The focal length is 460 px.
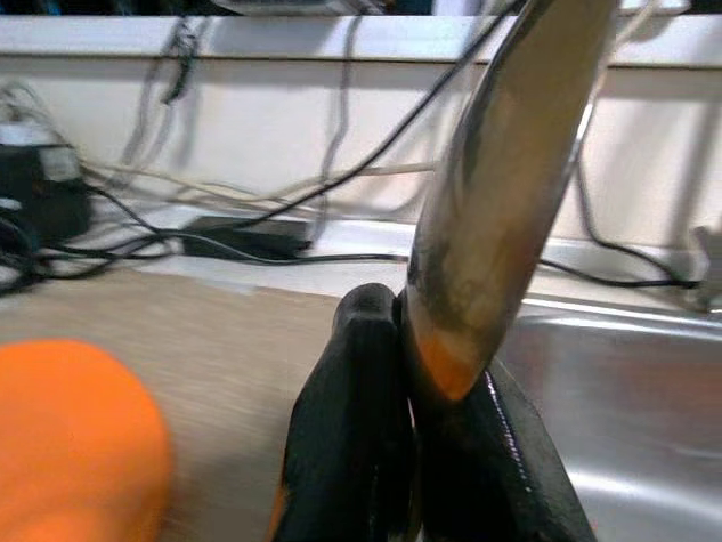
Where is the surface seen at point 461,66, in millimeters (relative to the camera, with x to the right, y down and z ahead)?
(84, -170, 377)

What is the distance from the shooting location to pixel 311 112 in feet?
1.571

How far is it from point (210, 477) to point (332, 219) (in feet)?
1.080

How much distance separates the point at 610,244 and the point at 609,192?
0.067 metres

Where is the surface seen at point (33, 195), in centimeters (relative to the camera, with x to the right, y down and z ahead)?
(-34.8, -8.0, 48.2)

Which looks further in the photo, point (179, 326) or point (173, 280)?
point (173, 280)

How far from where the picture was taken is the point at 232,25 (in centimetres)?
44.3

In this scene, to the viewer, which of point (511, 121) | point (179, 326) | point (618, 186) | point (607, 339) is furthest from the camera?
point (618, 186)

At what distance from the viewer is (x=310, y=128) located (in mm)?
485

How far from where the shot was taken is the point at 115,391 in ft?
0.857

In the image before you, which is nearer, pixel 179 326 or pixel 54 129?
pixel 179 326

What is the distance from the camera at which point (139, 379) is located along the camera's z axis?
0.940 ft

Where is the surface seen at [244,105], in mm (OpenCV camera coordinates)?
(-127, -181, 495)

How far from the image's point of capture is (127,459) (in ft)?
0.713

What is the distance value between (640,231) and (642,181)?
5.0 cm

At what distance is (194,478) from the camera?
0.724 ft

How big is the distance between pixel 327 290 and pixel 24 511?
0.267 m

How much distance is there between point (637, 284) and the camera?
1.450 ft

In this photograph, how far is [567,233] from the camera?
18.47 inches

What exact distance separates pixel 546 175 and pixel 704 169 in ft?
1.546

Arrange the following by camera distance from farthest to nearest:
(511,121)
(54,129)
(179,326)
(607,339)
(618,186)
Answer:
1. (54,129)
2. (618,186)
3. (607,339)
4. (179,326)
5. (511,121)

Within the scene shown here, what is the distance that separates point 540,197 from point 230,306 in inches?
13.86

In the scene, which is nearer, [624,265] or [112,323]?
[112,323]
